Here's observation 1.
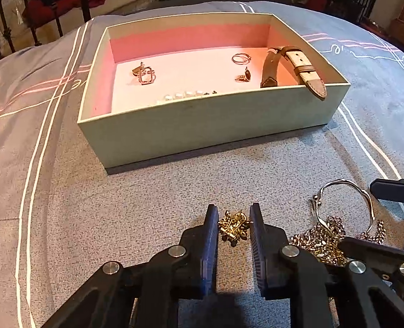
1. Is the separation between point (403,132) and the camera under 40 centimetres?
Yes
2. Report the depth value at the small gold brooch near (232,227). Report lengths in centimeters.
12.5 centimetres, roughly.
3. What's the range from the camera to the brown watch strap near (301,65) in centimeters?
Looks like 13.3 centimetres.
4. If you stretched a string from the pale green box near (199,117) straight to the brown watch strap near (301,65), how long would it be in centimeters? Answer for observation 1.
I get 8.2 centimetres.
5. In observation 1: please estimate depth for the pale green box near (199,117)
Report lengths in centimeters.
The depth is 13.4 centimetres.
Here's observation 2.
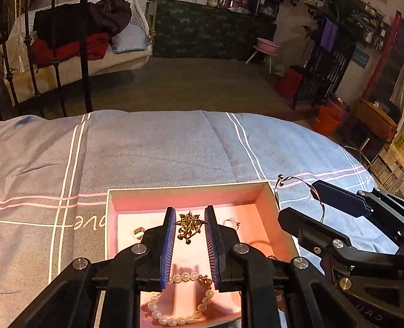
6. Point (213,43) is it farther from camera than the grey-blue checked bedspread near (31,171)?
Yes
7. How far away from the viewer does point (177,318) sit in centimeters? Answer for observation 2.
It's roughly 15.6 centimetres from the lens.
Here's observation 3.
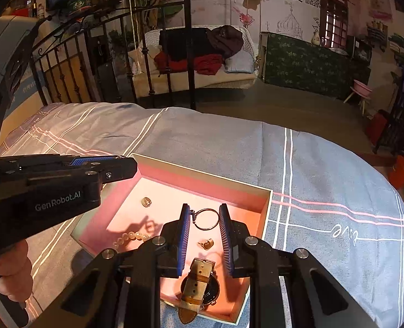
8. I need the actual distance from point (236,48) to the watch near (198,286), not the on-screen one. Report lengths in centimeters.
I'd say 169.7 centimetres.
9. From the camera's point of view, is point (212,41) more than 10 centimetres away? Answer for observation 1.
Yes
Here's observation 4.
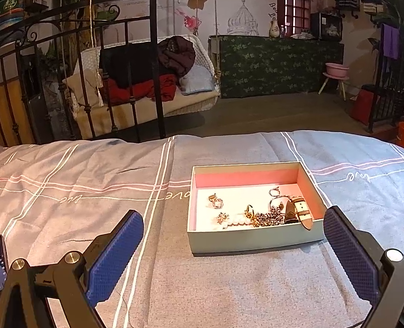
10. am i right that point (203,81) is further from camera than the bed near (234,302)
Yes
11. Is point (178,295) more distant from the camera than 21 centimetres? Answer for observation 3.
No
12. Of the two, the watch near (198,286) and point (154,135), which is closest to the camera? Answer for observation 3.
The watch near (198,286), I think.
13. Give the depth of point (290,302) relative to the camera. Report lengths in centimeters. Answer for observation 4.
The depth is 21.9 centimetres.
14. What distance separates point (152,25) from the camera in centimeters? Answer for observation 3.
About 147.0 centimetres from the camera.
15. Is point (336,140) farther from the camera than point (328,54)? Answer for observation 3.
No
